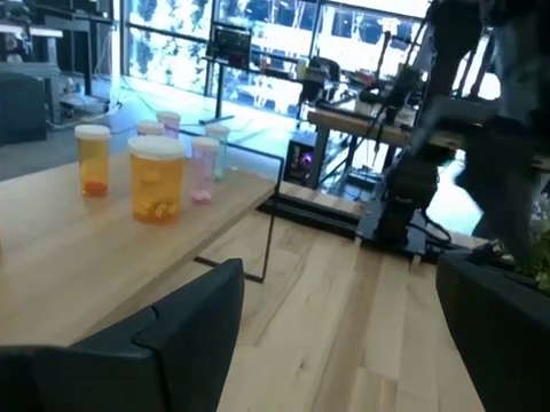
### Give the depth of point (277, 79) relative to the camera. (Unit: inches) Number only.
173.0

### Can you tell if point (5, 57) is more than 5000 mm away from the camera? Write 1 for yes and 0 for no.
0

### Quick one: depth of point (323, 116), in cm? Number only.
199.9

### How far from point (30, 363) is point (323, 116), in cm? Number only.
204.6

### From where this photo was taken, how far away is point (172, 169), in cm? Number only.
31.2

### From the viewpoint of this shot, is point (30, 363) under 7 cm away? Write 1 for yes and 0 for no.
1

